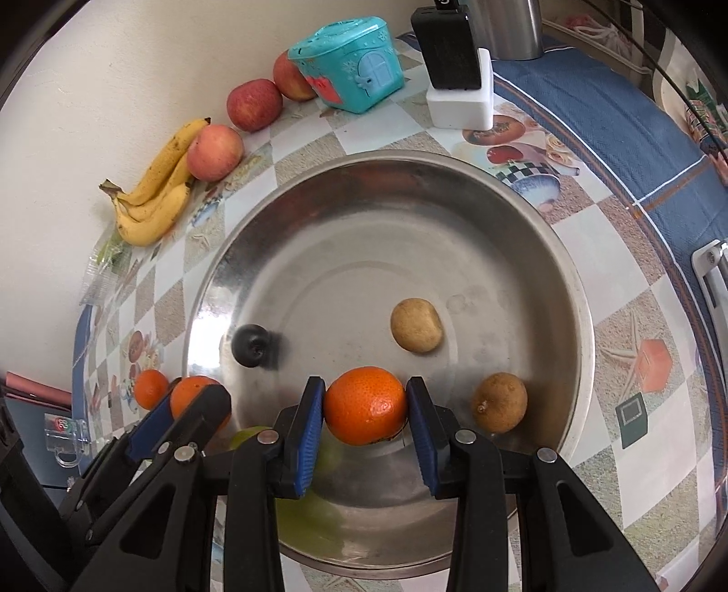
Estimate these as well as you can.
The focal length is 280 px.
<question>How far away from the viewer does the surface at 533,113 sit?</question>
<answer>Approximately 15.1 centimetres.</answer>
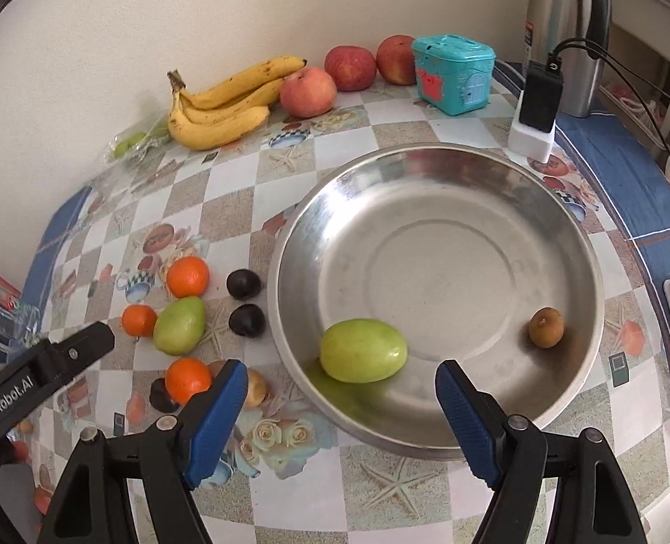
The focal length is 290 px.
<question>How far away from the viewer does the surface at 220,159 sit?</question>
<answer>Approximately 33.7 centimetres.</answer>
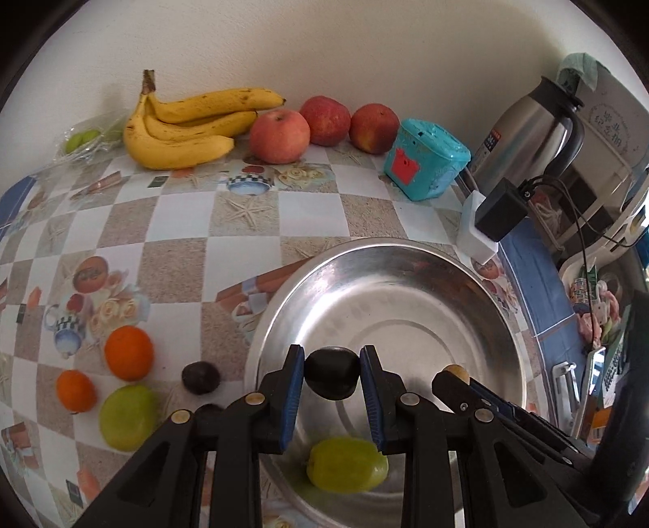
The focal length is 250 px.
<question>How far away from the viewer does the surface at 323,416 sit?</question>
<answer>Approximately 15.8 centimetres.</answer>
